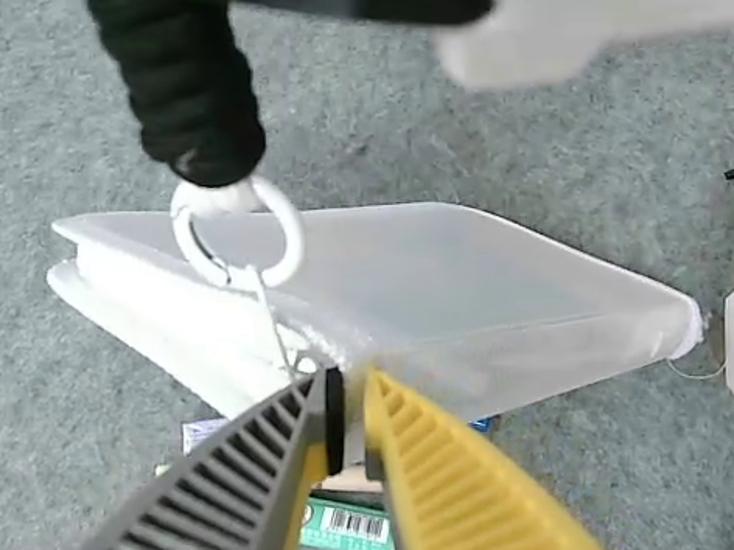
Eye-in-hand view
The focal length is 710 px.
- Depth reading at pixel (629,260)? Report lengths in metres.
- 0.315m
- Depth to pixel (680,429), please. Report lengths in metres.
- 0.296m
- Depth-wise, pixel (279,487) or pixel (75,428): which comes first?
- pixel (279,487)
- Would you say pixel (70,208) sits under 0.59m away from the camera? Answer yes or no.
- yes
